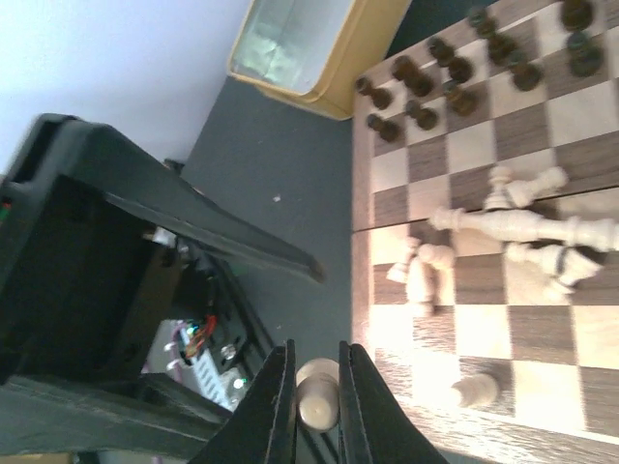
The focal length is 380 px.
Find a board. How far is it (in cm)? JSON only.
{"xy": [551, 352], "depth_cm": 19.4}
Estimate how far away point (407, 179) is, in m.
0.276
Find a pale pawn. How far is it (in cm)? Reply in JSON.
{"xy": [523, 192], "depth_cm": 20.5}
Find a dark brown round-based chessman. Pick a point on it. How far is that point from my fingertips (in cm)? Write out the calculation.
Where the fingertips would meet: pixel (316, 364), depth ≈ 9.6 cm
Dark brown round-based chessman: pixel (381, 97), depth ≈ 29.6 cm
Forward = object depth - fingertip depth = 29.6 - 9.6 = 20.0 cm
Right of the fingertips ≈ 5.7 cm
Down from the fingertips ≈ -14.0 cm
Distance = √(forward² + right² + down²) = √(20.0² + 5.7² + (-14.0)²) = 25.1 cm
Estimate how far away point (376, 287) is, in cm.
27.9
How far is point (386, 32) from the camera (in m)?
0.335
